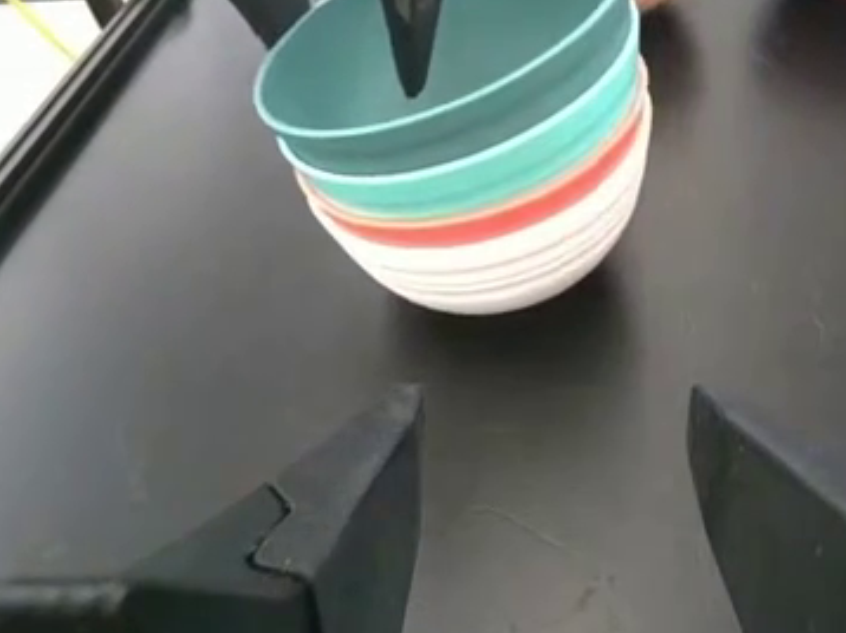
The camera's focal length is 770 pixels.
gripper advance to level with the dark green bowl at pixel (485, 34) - 28 cm
the dark green bowl at pixel (485, 34) lateral side relative to the gripper - Left
Camera frame vertical offset sign from the gripper's centerline for the dark green bowl at pixel (485, 34) - Up
